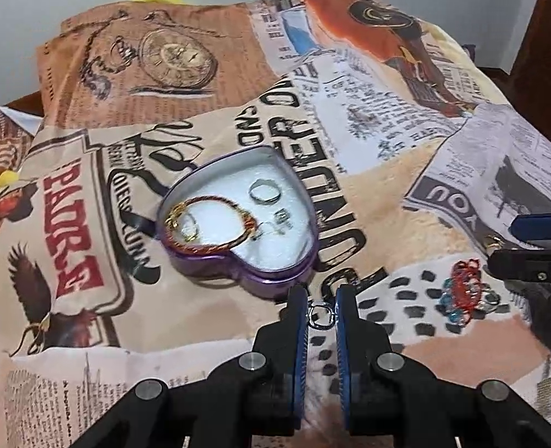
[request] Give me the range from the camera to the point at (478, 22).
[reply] 56.2 inches
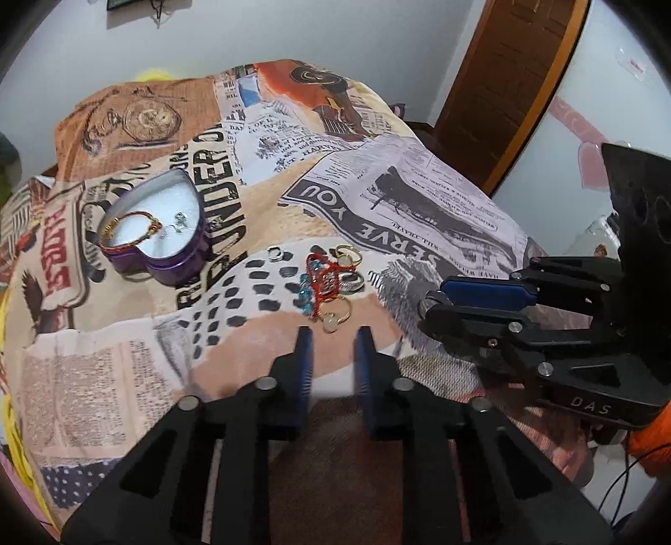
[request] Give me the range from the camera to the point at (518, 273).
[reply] 5.1 inches
